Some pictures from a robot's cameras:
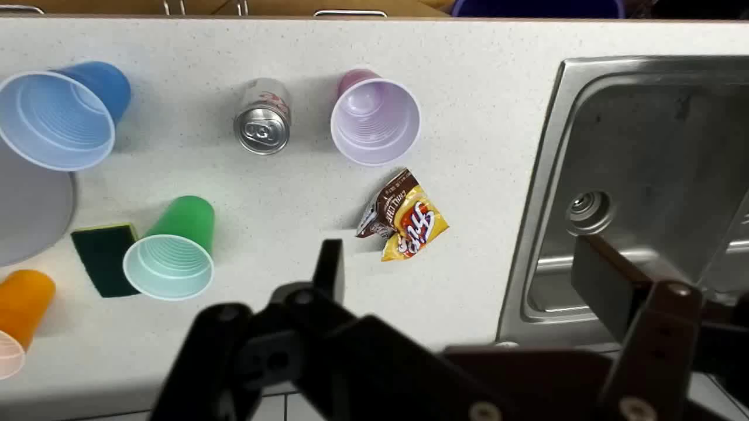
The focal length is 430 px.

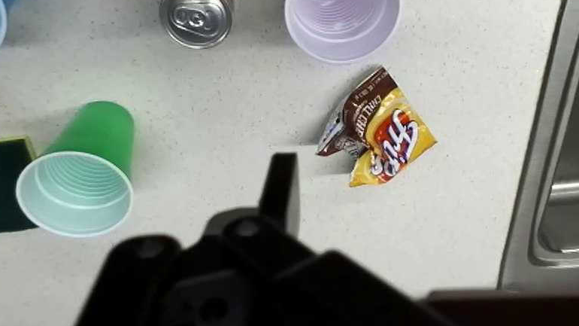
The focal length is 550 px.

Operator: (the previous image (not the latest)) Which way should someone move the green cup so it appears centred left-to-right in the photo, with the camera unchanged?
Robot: right
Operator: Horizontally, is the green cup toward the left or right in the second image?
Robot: left
